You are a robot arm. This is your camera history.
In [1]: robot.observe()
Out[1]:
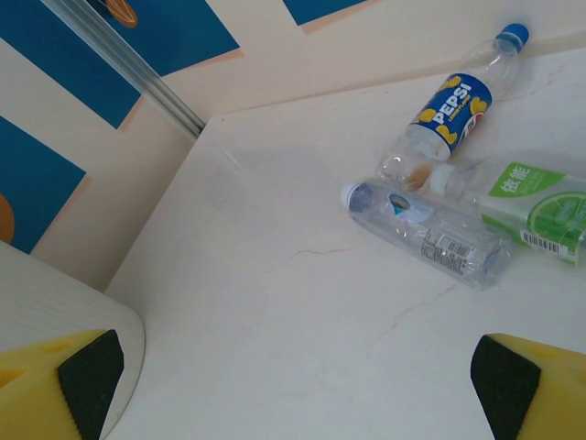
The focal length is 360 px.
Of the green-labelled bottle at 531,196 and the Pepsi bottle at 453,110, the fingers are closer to the green-labelled bottle.
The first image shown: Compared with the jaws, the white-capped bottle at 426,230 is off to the right.
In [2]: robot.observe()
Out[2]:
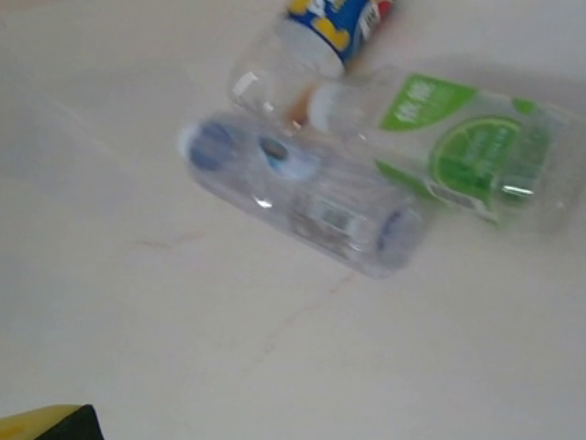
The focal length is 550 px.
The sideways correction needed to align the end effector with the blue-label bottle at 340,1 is 1.6 cm left.
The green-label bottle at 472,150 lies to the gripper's right.
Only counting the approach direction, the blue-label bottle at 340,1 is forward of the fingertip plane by 31.3 cm.
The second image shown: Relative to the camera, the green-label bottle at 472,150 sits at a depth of 26.4 cm.
